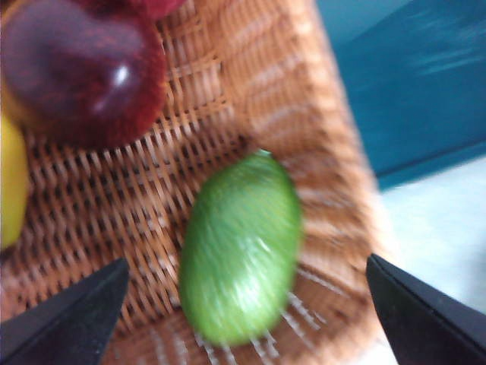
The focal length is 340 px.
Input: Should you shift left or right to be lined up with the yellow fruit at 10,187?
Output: Left
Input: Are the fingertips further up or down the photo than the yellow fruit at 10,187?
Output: Down
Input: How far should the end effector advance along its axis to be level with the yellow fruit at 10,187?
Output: 0.027 m
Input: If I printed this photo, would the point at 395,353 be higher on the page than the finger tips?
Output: No
